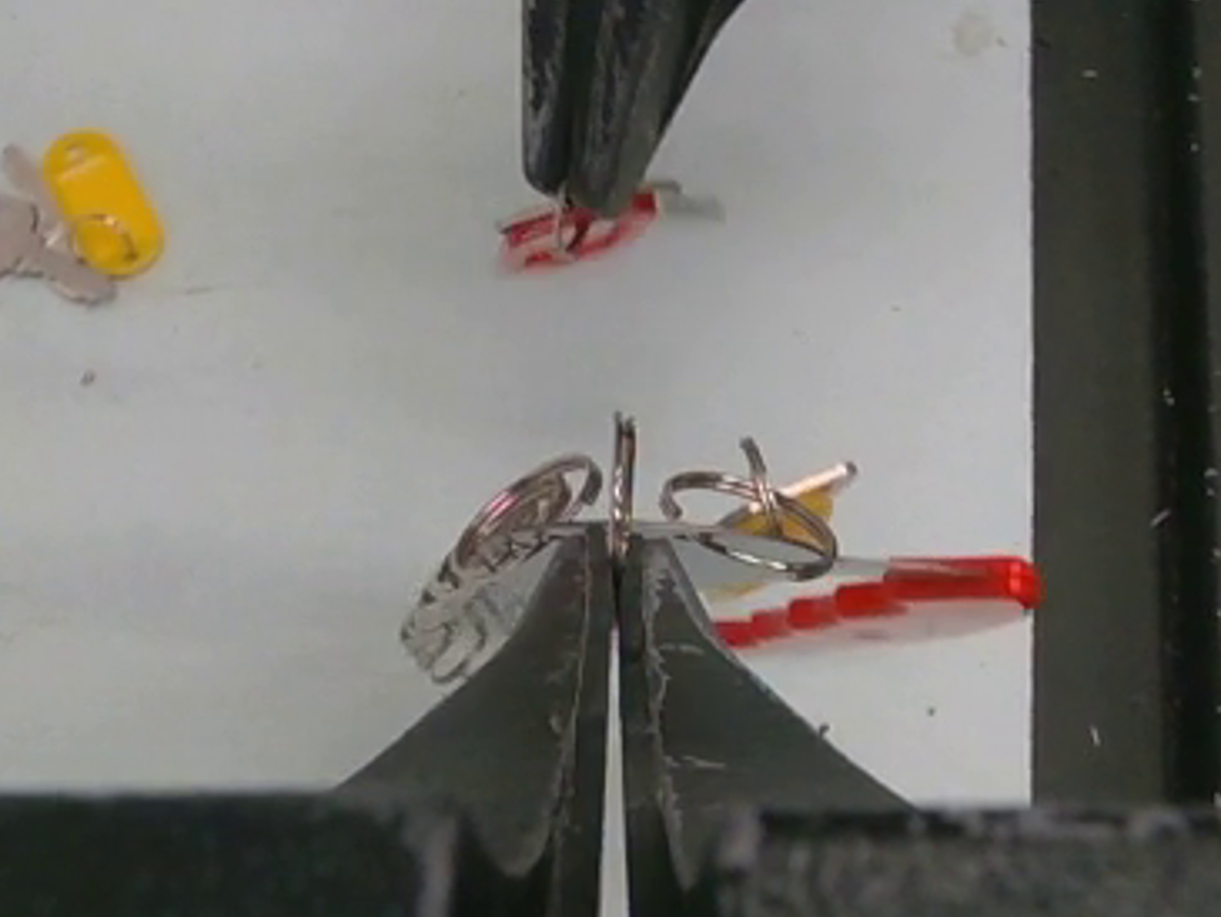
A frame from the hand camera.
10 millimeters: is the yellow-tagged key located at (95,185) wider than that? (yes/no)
yes

